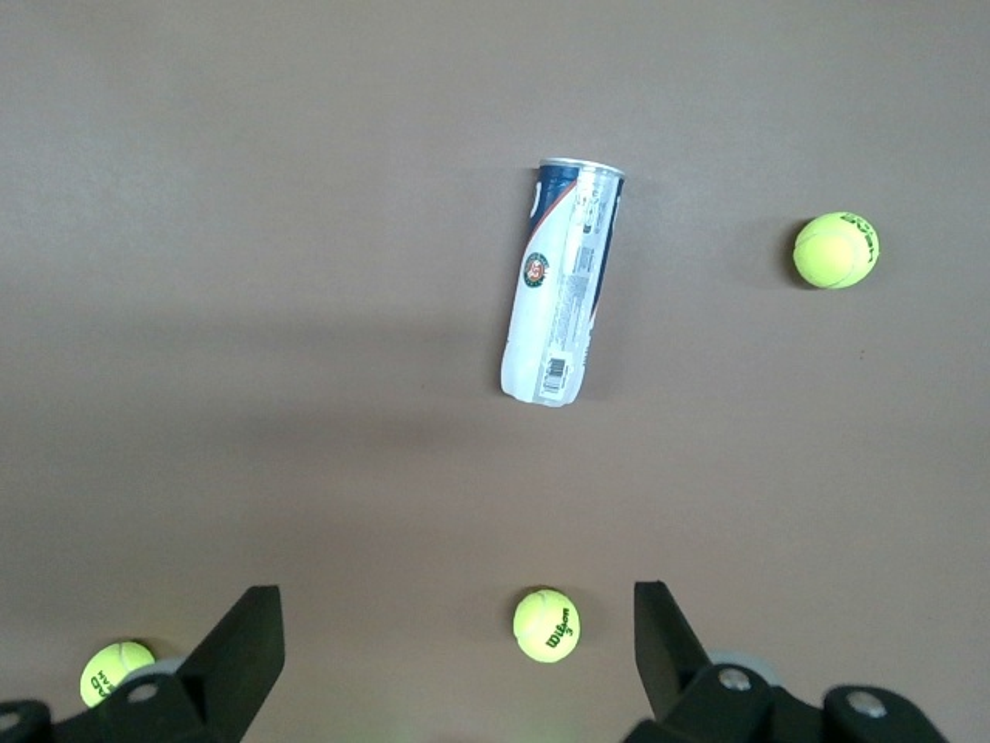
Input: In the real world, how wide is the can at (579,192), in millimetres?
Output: 71 mm
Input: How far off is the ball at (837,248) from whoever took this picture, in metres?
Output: 0.510 m
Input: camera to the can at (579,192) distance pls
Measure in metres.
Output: 0.493 m
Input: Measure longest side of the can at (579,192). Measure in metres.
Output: 0.207 m
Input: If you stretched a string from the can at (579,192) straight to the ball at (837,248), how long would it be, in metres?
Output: 0.229 m
